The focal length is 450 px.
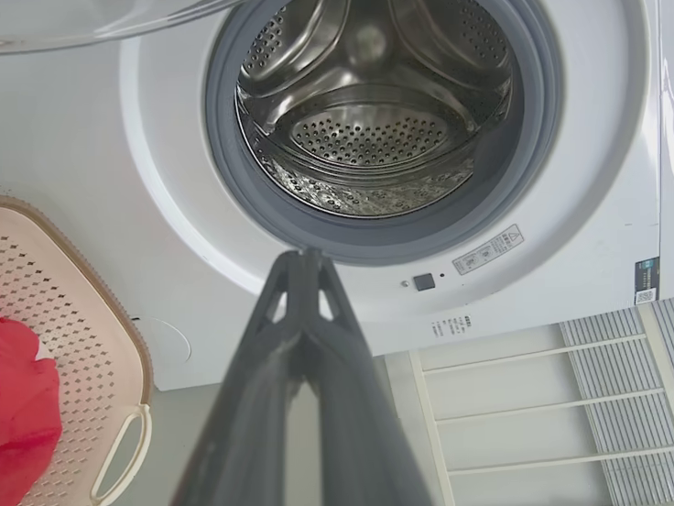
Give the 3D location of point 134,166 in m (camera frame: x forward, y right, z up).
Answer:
(0.481, -0.223, 0.095)

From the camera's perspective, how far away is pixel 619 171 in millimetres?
442

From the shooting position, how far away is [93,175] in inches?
19.40

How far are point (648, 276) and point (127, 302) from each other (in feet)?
2.105

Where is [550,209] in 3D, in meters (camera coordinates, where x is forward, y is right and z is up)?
(0.485, 0.225, 0.046)

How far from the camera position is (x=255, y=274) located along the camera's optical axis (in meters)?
0.569

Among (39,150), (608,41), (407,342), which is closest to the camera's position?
(608,41)

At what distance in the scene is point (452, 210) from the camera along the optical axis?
526 millimetres

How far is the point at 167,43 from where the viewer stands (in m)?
0.420

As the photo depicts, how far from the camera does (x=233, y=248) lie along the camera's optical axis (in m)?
0.553

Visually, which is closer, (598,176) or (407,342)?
(598,176)

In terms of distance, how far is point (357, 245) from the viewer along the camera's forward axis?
0.554 meters

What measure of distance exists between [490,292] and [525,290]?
0.126 ft

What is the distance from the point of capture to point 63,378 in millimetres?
560

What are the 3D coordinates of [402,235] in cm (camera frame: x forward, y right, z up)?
(55.1, 7.9, 2.2)

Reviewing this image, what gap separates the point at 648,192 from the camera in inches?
17.94

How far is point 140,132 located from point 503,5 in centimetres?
37.3

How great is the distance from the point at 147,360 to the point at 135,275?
0.369ft

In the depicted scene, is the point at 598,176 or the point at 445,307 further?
the point at 445,307

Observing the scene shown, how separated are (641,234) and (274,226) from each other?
15.57 inches

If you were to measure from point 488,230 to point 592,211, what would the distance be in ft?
0.334

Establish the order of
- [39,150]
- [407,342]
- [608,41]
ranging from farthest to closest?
[407,342] → [39,150] → [608,41]

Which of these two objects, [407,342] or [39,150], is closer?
[39,150]
